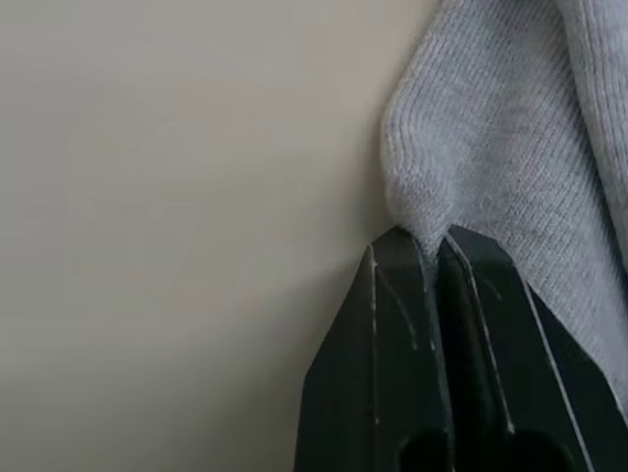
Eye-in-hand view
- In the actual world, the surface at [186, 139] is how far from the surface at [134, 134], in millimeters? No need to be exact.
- It comes to 7 mm.
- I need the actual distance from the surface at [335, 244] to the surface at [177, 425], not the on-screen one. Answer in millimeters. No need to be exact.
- It's about 34 mm.
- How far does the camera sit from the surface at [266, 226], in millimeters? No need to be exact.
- Depth: 89 mm.
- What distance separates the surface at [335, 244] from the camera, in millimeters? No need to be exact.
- 93 mm or so.
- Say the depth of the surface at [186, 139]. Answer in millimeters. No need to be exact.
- Estimated at 83 mm.
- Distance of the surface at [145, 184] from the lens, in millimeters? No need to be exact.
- Depth: 82 mm.
